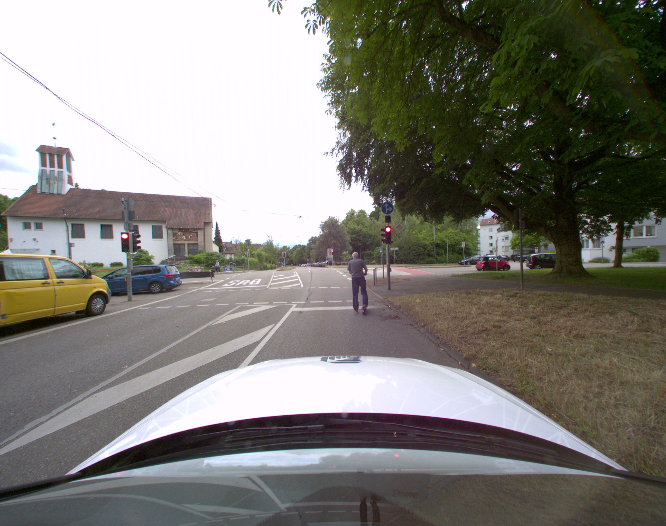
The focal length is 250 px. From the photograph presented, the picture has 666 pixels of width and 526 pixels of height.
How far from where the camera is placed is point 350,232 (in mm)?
61416

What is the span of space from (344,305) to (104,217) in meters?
48.0

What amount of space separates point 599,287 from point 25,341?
53.3 ft

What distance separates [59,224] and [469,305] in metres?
54.1

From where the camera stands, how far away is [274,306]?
8445mm

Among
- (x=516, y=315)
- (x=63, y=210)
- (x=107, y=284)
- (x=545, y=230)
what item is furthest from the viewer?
(x=63, y=210)

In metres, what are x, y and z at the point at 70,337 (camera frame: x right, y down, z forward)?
(-5.83, 1.64, 5.44)

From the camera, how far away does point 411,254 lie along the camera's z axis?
4228cm

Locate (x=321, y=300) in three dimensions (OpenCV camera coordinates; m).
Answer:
(-0.63, 1.50, 9.70)

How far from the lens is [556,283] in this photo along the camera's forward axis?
34.6 feet

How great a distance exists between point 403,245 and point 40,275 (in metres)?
40.4

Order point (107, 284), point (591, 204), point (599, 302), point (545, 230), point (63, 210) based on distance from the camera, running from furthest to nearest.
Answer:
point (63, 210), point (591, 204), point (545, 230), point (107, 284), point (599, 302)

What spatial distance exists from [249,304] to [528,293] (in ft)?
30.1

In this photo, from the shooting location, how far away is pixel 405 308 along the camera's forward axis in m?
6.79

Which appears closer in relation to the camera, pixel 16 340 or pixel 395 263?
pixel 16 340

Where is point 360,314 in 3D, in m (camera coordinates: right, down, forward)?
(0.67, 1.51, 7.17)

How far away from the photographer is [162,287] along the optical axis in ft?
45.6

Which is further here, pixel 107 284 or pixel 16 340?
pixel 107 284

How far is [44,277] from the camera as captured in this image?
6.57 metres

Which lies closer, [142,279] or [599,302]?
[599,302]

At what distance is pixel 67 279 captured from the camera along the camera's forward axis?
714cm

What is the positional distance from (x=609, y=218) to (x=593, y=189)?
201 centimetres

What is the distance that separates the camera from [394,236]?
56.3 meters
